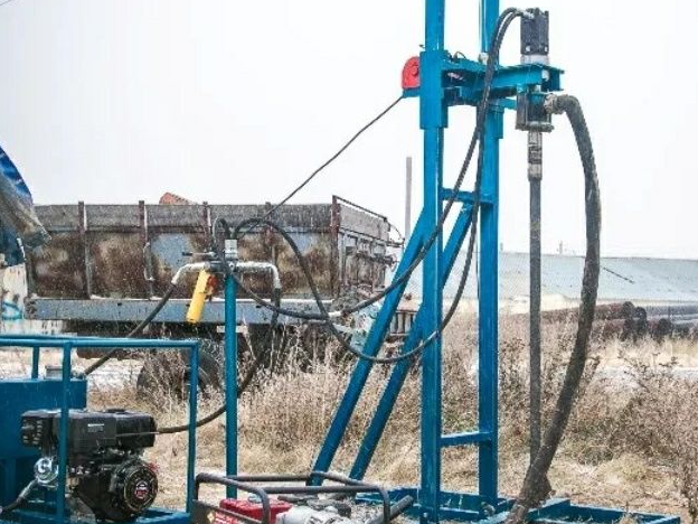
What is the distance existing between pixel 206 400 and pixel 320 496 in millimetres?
5290

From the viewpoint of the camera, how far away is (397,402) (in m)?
9.91

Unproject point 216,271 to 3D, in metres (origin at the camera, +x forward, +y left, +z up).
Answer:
(6.35, 0.76, -0.05)

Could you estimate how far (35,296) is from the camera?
12.9 metres

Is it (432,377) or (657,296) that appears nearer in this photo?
(432,377)

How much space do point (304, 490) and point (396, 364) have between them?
1901mm

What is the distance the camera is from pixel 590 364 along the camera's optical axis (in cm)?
954

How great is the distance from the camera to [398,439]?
9250mm

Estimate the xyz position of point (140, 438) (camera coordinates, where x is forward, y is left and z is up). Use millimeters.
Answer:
(5870, 1101, -934)

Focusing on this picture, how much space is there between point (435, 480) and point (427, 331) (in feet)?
2.67

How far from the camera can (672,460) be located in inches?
324

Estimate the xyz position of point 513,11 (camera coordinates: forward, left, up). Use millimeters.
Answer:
(5531, -854, 1297)

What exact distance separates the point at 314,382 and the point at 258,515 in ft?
16.6

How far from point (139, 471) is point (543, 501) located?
2287 millimetres

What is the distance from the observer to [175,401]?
442 inches

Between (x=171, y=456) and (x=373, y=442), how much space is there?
10.2 feet

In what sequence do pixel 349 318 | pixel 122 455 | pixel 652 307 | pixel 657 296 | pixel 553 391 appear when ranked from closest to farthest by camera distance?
pixel 122 455 → pixel 553 391 → pixel 349 318 → pixel 652 307 → pixel 657 296

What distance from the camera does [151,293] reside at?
1247 cm

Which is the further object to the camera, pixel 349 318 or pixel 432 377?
pixel 349 318

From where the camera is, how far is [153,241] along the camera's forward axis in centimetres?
1249

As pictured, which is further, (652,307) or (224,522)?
(652,307)

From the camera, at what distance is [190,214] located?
12.3 metres

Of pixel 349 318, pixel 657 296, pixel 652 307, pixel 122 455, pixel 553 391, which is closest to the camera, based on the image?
pixel 122 455
